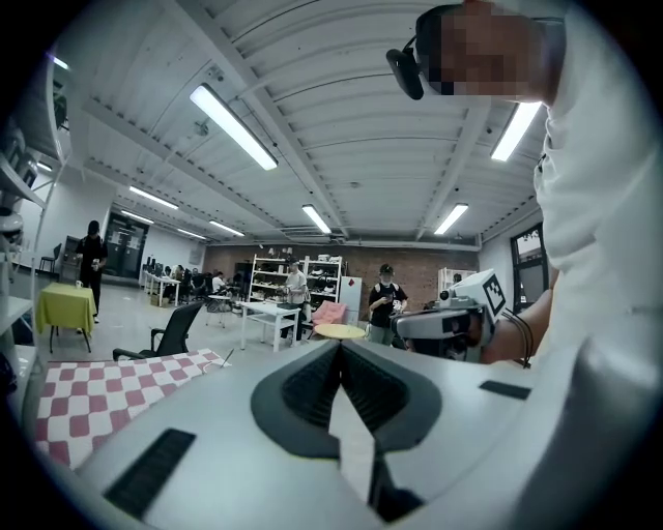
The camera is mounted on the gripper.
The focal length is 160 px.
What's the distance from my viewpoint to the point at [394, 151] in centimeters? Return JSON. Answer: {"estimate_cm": 167}
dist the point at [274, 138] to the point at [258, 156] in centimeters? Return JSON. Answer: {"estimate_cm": 39}
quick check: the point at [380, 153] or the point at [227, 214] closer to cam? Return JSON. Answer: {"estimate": "point at [380, 153]"}
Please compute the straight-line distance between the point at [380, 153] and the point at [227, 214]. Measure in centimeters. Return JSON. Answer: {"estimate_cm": 442}
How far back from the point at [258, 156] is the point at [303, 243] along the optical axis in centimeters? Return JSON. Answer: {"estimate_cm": 373}
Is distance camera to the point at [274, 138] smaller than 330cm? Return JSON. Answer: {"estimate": true}
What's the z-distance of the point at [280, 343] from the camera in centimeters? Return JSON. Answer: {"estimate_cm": 277}
